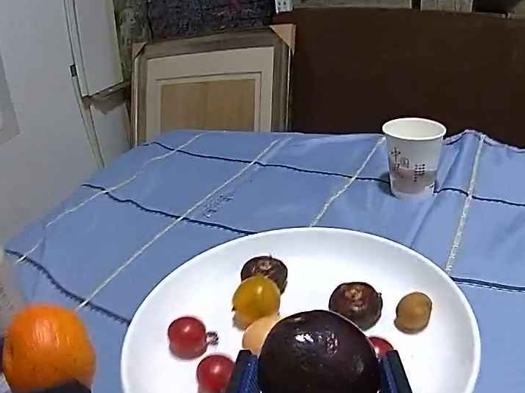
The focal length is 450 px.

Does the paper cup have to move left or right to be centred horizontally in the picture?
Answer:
Left
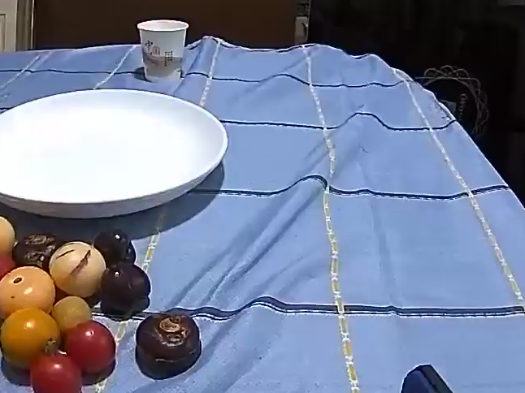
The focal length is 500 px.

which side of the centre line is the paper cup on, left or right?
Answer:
Left
